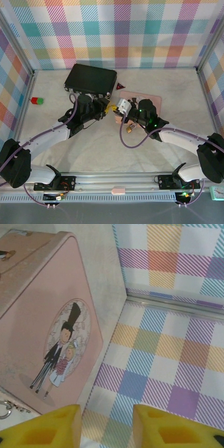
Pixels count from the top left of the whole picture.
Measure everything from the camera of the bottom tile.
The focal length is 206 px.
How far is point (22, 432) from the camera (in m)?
0.07
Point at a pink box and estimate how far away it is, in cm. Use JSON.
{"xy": [30, 315], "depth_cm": 19.7}
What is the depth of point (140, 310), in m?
0.84
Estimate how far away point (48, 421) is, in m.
0.07
